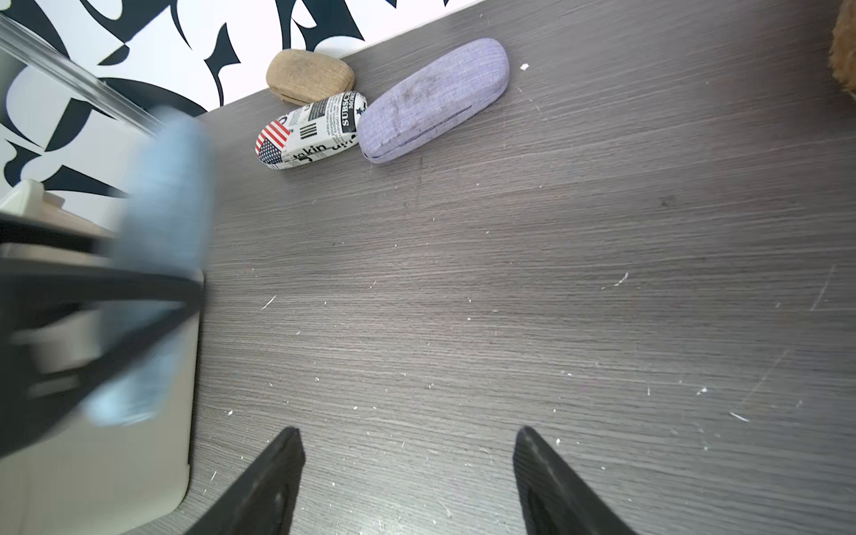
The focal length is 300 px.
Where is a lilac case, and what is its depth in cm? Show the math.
Pixel: (450, 90)
Endpoints: (359, 144), (507, 56)
Apparent span = sqrt((507 - 359)**2 + (144 - 56)**2) = 172 px
Physical span ~ 16.0 cm
Depth = focal length * physical span / apparent span = 300 * 16.0 / 172 = 27.9 cm
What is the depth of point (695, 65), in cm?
22.9
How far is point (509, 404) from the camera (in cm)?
21.6
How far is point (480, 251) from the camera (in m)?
0.258
